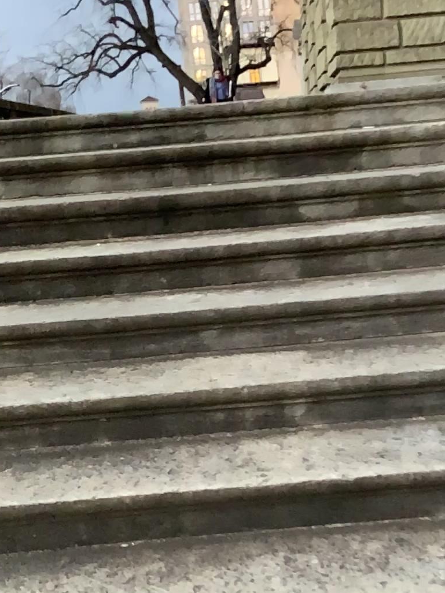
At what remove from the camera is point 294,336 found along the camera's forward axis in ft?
8.38

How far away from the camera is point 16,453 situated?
2.29 metres

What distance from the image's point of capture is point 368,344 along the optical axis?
244 centimetres

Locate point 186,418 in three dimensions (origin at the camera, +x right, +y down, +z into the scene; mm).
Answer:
(-96, 319, 2394)

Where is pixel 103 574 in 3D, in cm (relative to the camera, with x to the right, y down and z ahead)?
(-26, 60, 194)

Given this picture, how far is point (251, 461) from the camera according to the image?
2134 mm

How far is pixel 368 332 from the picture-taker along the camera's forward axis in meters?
2.52

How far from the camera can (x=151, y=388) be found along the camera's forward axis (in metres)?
2.42

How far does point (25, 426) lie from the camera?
2.44 meters

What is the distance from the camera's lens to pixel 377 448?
6.97 feet

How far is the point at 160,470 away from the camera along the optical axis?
2.13 meters
